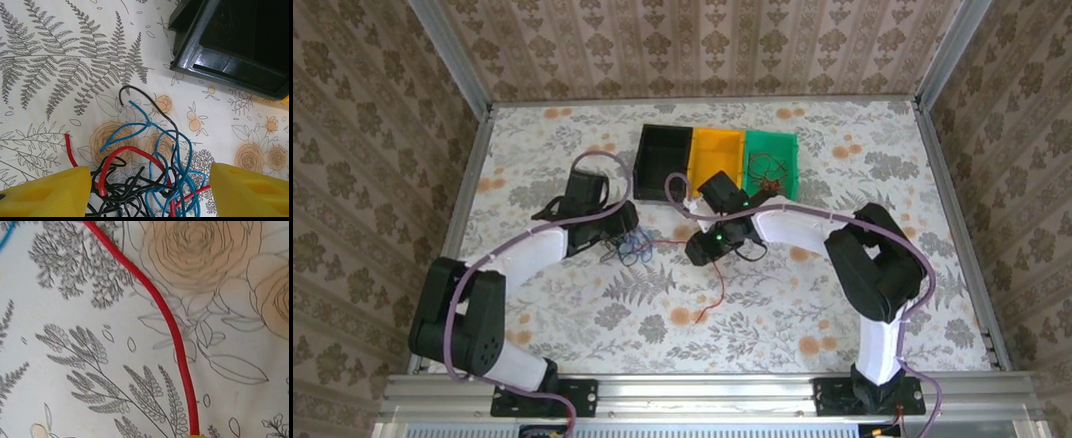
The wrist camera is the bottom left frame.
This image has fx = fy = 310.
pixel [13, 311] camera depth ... 5.2 in
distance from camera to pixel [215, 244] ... 4.4 in
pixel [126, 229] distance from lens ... 4.7 in
